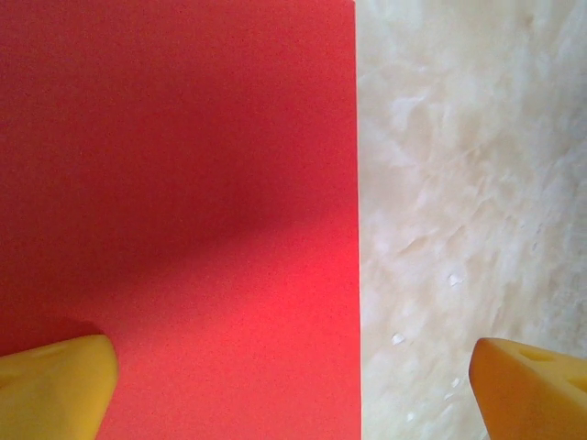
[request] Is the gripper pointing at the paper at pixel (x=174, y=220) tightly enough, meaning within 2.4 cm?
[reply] no
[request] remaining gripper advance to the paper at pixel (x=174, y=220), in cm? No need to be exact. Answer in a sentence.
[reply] In the gripper's forward direction, the gap from the tips to the paper at pixel (x=174, y=220) measures 2 cm.
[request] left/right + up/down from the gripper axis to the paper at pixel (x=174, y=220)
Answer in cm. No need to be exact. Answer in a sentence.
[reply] It's 3 cm left and 3 cm up in the gripper's frame.
